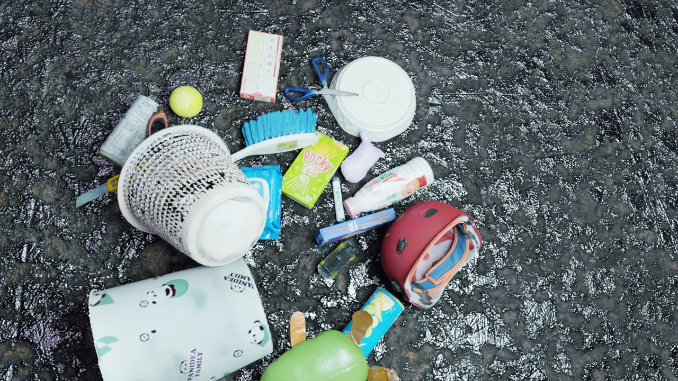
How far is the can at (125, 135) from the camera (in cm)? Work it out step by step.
Edge pixels: (153, 100), (108, 160)
Real size across the line of sight ≈ 15.1 cm
Size in the image = √((153 - 108)² + (160 - 100)²) = 75 px
Focal length ≈ 490 px
Depth = focal length · real size / size in the image = 490 · 15.1 / 75 = 98.7 cm
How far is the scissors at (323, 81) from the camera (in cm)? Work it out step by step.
Edge pixels: (284, 93), (358, 94)
Real size across the line of sight ≈ 16.2 cm
Size in the image = √((358 - 284)² + (94 - 93)²) = 74 px
Depth = focal length · real size / size in the image = 490 · 16.2 / 74 = 107.3 cm
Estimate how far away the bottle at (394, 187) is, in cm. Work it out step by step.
Edge pixels: (345, 210), (430, 167)
Real size across the line of sight ≈ 20.4 cm
Size in the image = √((430 - 345)² + (210 - 167)²) = 95 px
Depth = focal length · real size / size in the image = 490 · 20.4 / 95 = 105.2 cm
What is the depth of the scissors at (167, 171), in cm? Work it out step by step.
Edge pixels: (118, 179), (230, 179)
Real size across the line of sight ≈ 22.7 cm
Size in the image = 230 - 118 = 112 px
Depth = focal length · real size / size in the image = 490 · 22.7 / 112 = 99.3 cm
